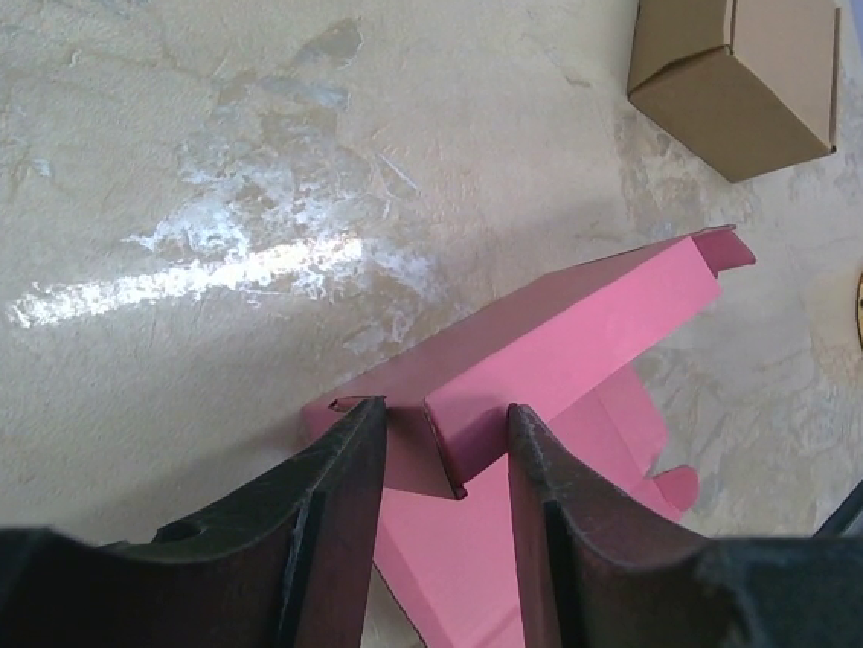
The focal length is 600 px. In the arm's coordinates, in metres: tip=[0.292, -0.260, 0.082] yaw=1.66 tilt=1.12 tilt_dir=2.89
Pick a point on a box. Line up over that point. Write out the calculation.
Box: pixel (734, 61)
Where the gripper would land: (445, 415)
Offset right in the picture ≈ 0.166 m
Offset up in the picture ≈ 0.166 m
Picture right, in the arm's axes = (cos(yaw), sin(yaw)) = (cos(1.66), sin(1.66)) = (-0.089, 0.996)
Picture up, in the arm's axes = (-sin(yaw), cos(yaw)) = (-0.996, -0.089)
Move = offset right × picture right + offset up × picture up = 0.166 × (-0.089, 0.996) + 0.166 × (-0.996, -0.089) = (-0.180, 0.151) m
Goal = tip + move = (0.292, -0.260) + (-0.180, 0.151) = (0.112, -0.109) m
Distance to move = √((-0.180)² + 0.151²) = 0.235 m
Lined up already (within 0.02 m)? 0.235 ≥ 0.02, so no
